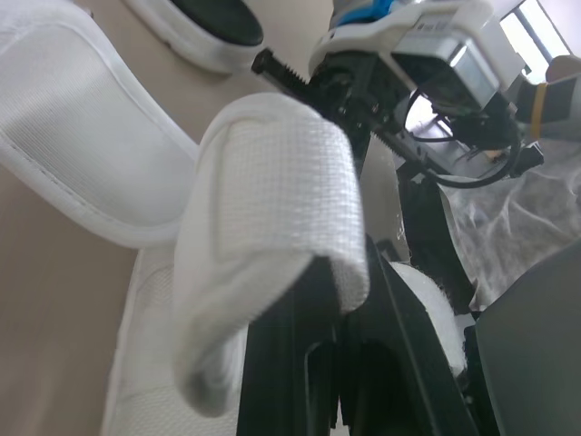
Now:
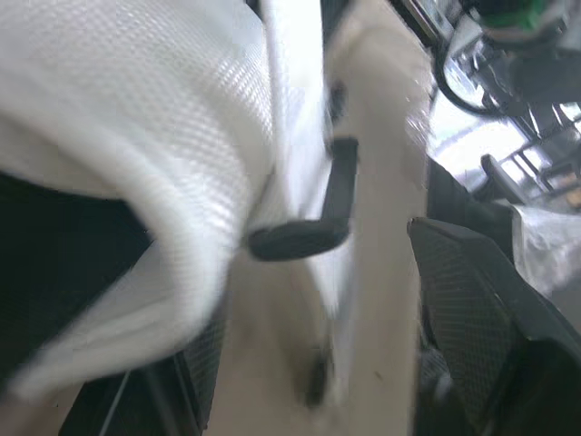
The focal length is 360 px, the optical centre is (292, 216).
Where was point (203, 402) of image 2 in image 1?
on the gripper
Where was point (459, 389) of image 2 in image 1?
on the gripper
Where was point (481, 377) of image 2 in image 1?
on the gripper
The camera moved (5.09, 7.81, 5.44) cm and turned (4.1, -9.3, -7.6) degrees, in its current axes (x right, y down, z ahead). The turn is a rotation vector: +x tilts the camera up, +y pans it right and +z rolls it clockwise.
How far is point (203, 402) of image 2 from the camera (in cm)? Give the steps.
In image 1: it moves with the camera, so can't triangulate
Estimated depth: about 6.9 cm
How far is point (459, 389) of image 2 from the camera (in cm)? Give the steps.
In image 1: it moves with the camera, so can't triangulate
Estimated depth: about 7.5 cm
